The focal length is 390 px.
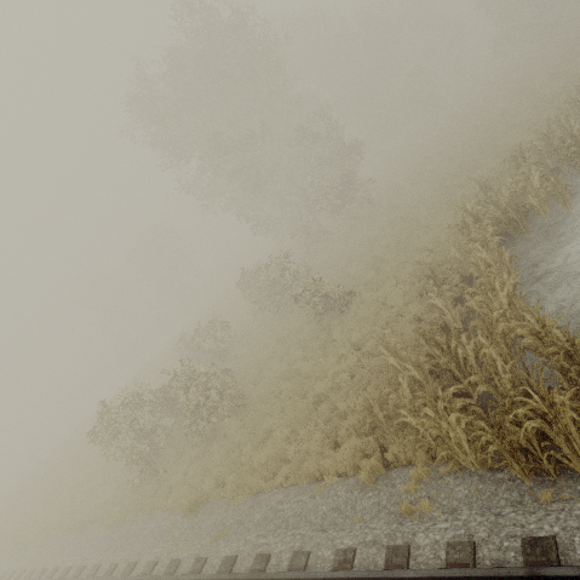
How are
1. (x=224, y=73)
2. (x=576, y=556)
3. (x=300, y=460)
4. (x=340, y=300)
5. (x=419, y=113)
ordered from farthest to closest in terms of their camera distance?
(x=419, y=113)
(x=224, y=73)
(x=340, y=300)
(x=300, y=460)
(x=576, y=556)

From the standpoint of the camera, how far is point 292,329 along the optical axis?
18.2 meters

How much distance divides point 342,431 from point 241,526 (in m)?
3.13

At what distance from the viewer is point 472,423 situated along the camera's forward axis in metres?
6.97

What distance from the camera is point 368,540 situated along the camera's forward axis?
253 inches

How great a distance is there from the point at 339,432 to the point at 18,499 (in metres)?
27.5

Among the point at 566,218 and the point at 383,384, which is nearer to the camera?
the point at 383,384

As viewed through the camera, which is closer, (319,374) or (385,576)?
(385,576)

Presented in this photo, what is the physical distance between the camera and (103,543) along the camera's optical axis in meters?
13.5

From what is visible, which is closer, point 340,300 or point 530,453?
point 530,453

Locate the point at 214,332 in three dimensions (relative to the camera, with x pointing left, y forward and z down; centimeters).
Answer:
(395, 2144, 226)

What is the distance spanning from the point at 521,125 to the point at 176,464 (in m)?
23.3

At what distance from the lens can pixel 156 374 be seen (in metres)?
29.3

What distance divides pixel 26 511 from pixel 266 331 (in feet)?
56.2

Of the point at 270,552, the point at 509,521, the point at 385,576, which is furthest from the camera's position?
the point at 270,552

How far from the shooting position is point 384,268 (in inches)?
624

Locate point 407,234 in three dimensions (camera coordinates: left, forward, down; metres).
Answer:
(-5.67, 18.05, -2.68)

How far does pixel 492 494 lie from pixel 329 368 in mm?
7427
